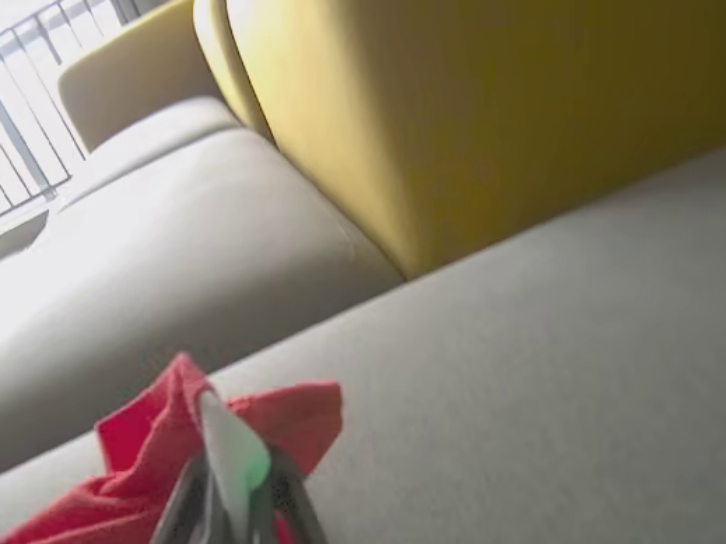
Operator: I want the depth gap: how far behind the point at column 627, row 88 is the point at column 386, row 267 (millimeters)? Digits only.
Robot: 121
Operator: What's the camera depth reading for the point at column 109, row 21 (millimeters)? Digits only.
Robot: 3026
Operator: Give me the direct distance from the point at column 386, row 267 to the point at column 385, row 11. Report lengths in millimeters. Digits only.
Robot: 231
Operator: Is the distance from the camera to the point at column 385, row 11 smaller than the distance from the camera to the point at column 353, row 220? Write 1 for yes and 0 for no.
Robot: 1
